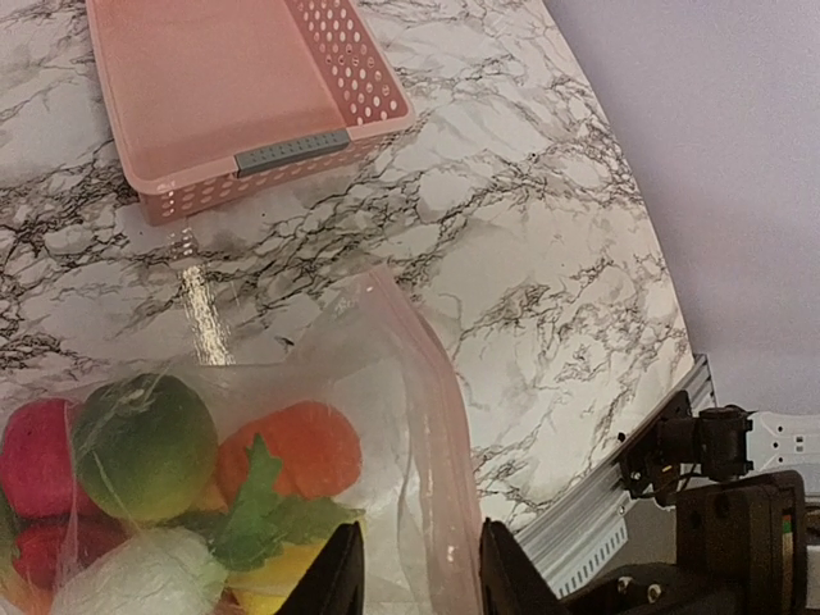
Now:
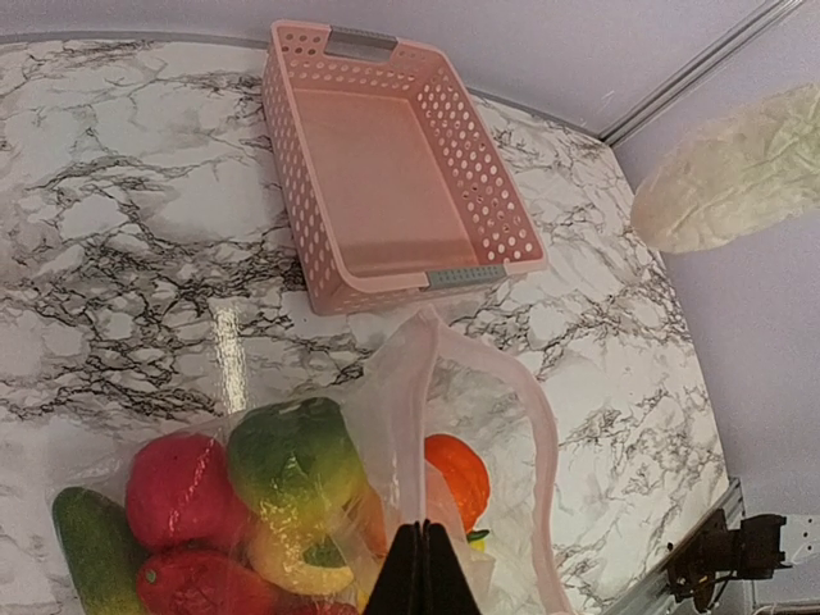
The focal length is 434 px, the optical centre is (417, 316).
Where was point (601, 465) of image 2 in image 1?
[525, 351]
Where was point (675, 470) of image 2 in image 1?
[625, 350]
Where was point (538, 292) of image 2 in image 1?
[433, 157]
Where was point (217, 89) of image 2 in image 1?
[48, 14]
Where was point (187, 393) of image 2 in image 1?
[34, 338]
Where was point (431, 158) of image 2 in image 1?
[292, 26]
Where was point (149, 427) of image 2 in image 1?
[6, 380]
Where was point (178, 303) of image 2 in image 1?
[17, 248]
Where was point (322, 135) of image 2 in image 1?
[160, 30]
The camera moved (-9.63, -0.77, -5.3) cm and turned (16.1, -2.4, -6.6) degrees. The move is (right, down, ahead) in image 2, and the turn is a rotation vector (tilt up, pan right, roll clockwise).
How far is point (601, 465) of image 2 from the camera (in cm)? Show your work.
In image 1: (525, 351)
Lens distortion: too large to triangulate
Depth by eye: about 44.1 cm
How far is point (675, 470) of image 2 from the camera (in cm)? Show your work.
In image 1: (625, 350)
Lens distortion: too large to triangulate
Depth by eye: about 51.4 cm
